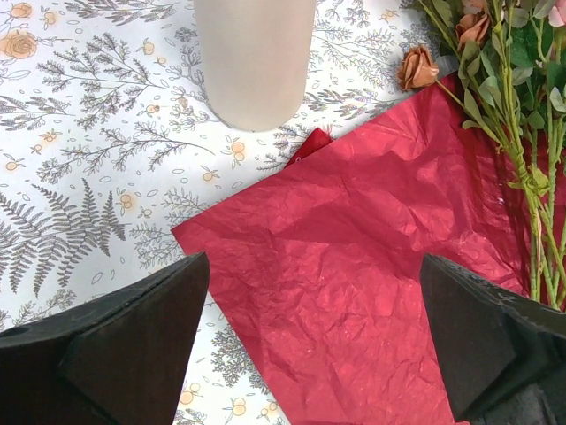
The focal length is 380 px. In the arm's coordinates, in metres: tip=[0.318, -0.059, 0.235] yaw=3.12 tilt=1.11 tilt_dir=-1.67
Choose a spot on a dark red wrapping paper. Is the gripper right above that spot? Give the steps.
Dark red wrapping paper: at (316, 243)
Spot straight below the gripper: (281, 289)
Error right in the image ~ 0.031 m
Error up in the image ~ 0.044 m
Image right, in the arm's axes = (cos(yaw), sin(yaw)) = (cos(3.12), sin(3.12)) = (-1.000, 0.022)
Image up, in the arm's axes = (-sin(yaw), cos(yaw)) = (-0.022, -1.000)
Move = error right * image right + error up * image up = 0.031 * (-1.000, 0.022) + 0.044 * (-0.022, -1.000) = (-0.032, -0.043) m
New position = tip + move = (0.318, -0.059) + (-0.032, -0.043) = (0.286, -0.102) m
Distance to move = sqrt((-0.032)**2 + (-0.043)**2) = 0.054 m
Lined up (within 0.02 m)? 0.054 >= 0.02, so no
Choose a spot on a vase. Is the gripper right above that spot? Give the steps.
Vase: at (253, 31)
Spot straight below the gripper: (281, 289)
Error right in the image ~ -0.031 m
Error up in the image ~ 0.160 m
Image right, in the arm's axes = (cos(yaw), sin(yaw)) = (cos(3.12), sin(3.12)) = (-1.000, 0.022)
Image up, in the arm's axes = (-sin(yaw), cos(yaw)) = (-0.022, -1.000)
Move = error right * image right + error up * image up = -0.031 * (-1.000, 0.022) + 0.160 * (-0.022, -1.000) = (0.027, -0.161) m
New position = tip + move = (0.318, -0.059) + (0.027, -0.161) = (0.345, -0.220) m
Distance to move = sqrt(0.027**2 + (-0.161)**2) = 0.163 m
Lined up (within 0.02 m)? 0.163 >= 0.02, so no
